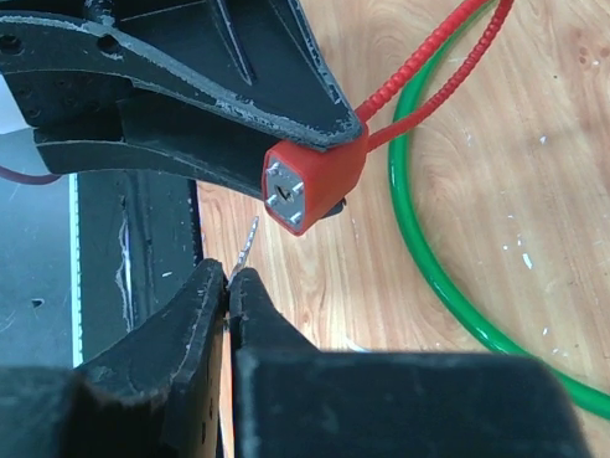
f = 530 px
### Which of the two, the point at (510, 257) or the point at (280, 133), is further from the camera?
The point at (510, 257) sits farther back.

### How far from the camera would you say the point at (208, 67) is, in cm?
About 16.6 cm from the camera.

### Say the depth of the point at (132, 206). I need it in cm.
43.1 cm, roughly.

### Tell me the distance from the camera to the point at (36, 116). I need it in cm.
It's 19.6 cm away.

